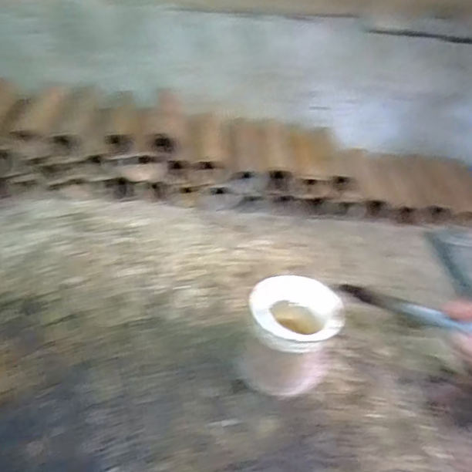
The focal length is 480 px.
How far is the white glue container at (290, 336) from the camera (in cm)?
58.7
